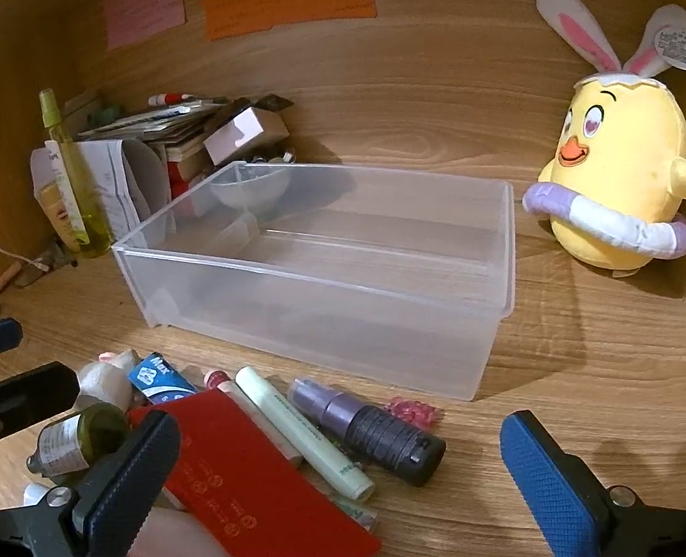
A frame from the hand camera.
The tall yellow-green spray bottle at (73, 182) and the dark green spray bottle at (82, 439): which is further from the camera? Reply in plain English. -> My answer is the tall yellow-green spray bottle.
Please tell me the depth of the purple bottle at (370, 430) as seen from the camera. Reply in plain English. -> It's 16.9 cm away.
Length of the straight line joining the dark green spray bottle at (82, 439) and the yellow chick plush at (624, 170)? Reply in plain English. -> Just about 37.5 cm.
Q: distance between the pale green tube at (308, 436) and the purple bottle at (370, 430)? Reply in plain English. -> They're about 3.3 cm apart.
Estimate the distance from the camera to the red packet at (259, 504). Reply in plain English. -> It's 13.6 cm away.
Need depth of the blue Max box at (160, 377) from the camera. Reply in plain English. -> It's roughly 21.5 cm from the lens.
